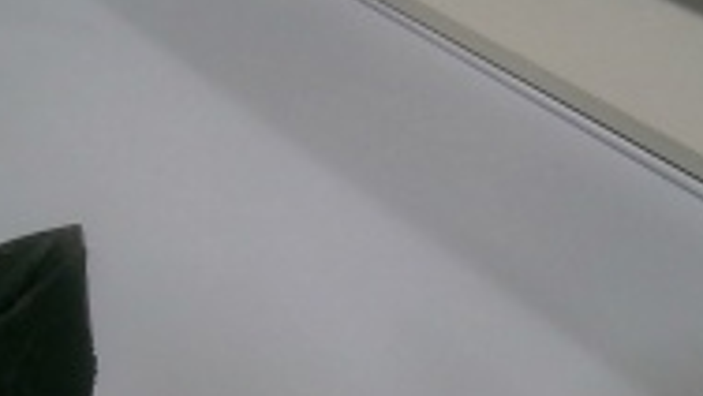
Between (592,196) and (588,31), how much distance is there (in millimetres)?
80

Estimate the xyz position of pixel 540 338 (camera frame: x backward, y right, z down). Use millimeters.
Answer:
(-231, 53, 40)

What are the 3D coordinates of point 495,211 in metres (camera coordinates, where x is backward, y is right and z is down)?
(-0.268, 0.047, 0.005)

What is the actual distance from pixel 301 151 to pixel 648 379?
0.134m

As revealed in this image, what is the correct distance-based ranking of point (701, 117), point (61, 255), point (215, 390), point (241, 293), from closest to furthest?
1. point (61, 255)
2. point (215, 390)
3. point (241, 293)
4. point (701, 117)

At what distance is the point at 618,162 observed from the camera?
0.289 m

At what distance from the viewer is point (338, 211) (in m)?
0.264

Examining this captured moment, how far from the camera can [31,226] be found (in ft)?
0.824

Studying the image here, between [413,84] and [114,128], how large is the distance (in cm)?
11.3

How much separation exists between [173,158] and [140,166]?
12 millimetres

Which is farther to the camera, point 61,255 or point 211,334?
point 211,334

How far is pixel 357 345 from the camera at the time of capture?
0.741ft

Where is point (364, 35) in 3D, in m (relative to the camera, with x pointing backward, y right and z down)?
(-0.339, 0.005, -0.067)

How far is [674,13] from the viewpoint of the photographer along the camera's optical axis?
33.5cm

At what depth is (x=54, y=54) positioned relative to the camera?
0.317 metres

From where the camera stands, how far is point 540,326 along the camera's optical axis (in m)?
0.234

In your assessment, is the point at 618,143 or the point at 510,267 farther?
the point at 618,143

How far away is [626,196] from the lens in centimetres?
27.7

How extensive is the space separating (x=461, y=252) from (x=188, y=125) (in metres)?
0.108

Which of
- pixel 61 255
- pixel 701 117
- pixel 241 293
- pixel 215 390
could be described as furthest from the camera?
pixel 701 117

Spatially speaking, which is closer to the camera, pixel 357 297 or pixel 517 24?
pixel 357 297

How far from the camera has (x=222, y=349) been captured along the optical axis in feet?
0.728

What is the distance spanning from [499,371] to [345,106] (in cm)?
12.3
